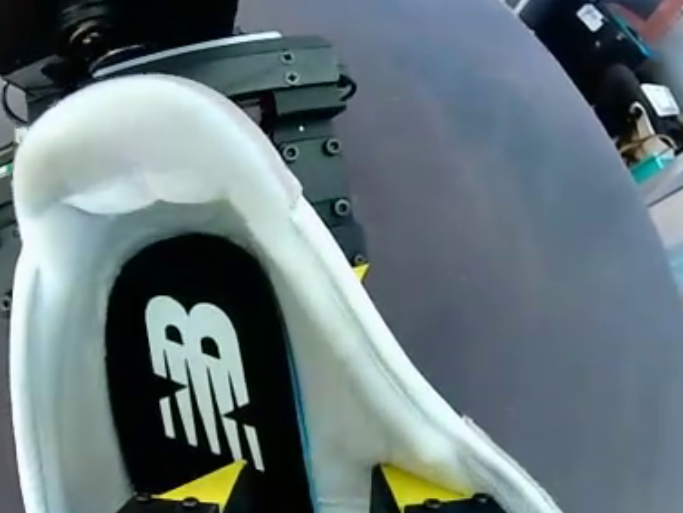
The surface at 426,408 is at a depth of 0.080 meters.
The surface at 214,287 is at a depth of 0.110 meters.
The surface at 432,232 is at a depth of 0.196 meters.
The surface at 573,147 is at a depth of 0.269 meters.
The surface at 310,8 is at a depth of 0.253 meters.
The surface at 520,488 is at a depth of 0.072 meters.
